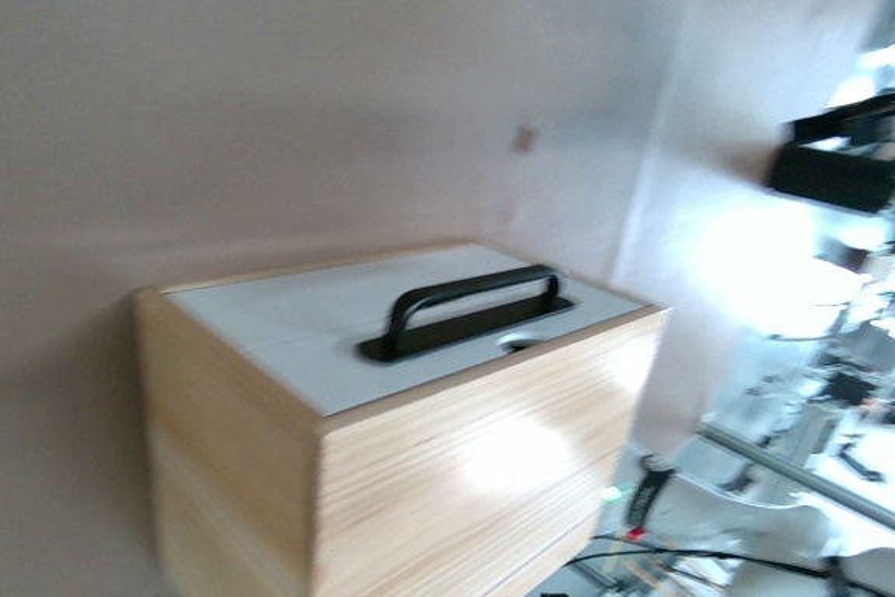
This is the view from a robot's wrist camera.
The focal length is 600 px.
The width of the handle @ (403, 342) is 3.8 cm.
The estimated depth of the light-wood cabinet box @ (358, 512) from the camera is 31.0 cm.
